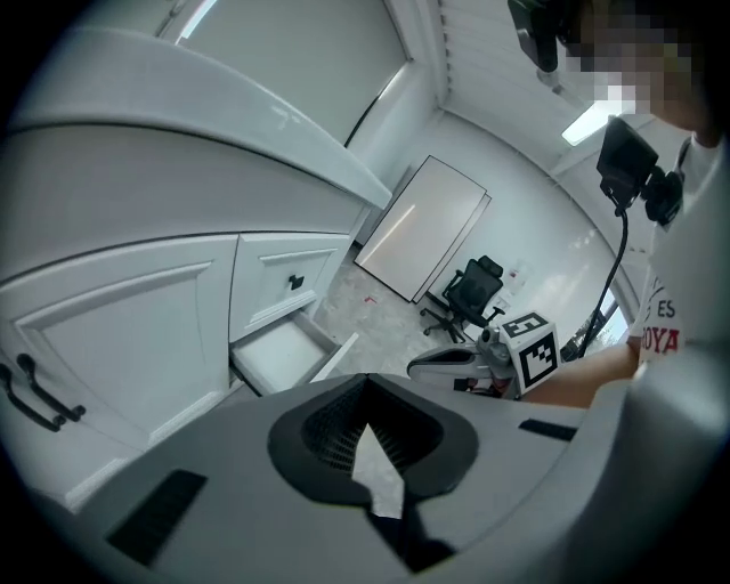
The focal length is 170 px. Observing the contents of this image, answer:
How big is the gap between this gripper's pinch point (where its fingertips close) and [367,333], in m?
1.188

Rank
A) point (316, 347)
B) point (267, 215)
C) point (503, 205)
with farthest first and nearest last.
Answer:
point (503, 205)
point (316, 347)
point (267, 215)

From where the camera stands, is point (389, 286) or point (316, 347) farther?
point (389, 286)

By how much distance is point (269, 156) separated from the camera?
0.459ft

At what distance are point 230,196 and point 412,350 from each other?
1483 millimetres

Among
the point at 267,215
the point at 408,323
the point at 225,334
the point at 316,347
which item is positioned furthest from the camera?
the point at 408,323

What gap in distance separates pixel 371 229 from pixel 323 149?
278.7 centimetres

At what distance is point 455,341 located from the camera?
1720mm

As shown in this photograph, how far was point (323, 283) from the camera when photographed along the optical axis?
0.525 meters

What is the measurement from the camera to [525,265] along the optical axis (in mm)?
1970

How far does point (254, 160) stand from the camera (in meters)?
0.132

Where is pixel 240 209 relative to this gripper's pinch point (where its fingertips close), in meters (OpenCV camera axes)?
(-0.151, -0.146, 0.050)

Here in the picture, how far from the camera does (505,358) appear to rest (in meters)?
0.162

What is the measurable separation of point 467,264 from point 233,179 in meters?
2.693

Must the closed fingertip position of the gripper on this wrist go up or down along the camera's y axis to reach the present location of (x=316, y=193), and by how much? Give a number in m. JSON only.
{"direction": "up", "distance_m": 0.211}

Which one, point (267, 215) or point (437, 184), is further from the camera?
point (437, 184)

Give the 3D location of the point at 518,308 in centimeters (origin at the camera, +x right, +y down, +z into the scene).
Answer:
(228.8, 27.0, 207.3)

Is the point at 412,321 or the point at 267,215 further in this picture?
the point at 412,321

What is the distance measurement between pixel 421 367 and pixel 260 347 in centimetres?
45.5

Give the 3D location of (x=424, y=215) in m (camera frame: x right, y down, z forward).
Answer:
(0.764, -0.979, 2.052)

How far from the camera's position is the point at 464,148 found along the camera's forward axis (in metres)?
1.982

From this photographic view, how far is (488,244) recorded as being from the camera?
6.978 feet

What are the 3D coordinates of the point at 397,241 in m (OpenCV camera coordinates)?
(0.411, -0.640, 2.155)

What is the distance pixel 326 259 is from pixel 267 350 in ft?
1.054

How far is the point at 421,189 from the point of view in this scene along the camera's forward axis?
2.033m

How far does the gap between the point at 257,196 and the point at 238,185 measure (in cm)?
3.0

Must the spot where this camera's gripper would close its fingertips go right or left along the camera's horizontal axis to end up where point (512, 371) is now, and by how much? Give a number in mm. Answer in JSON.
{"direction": "right", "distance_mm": 162}
